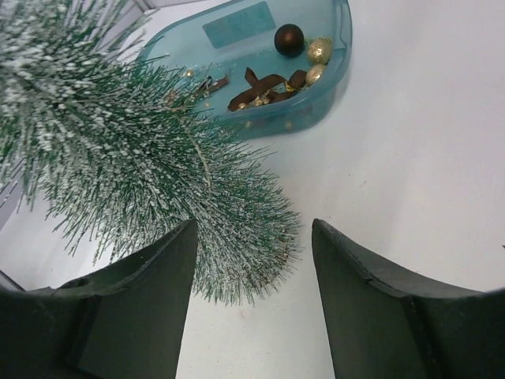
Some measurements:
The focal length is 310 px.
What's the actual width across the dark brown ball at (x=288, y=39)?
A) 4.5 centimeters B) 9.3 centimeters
A)

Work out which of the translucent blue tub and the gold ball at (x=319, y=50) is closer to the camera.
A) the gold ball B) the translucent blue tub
A)

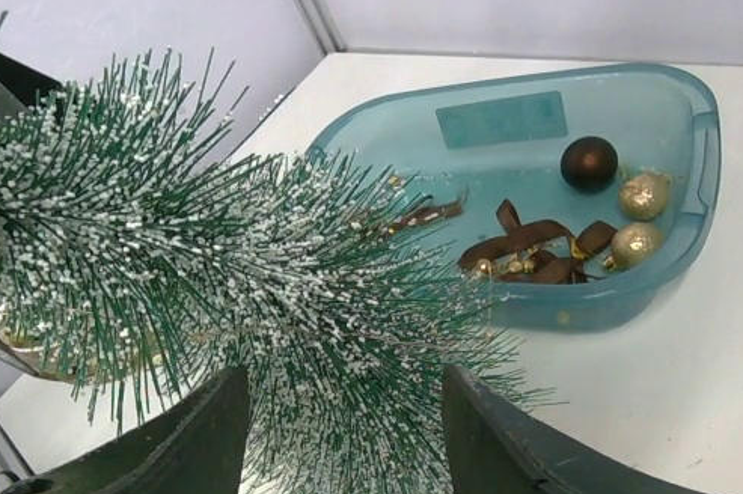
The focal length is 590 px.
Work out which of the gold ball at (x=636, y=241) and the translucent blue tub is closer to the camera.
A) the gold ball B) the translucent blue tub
A)

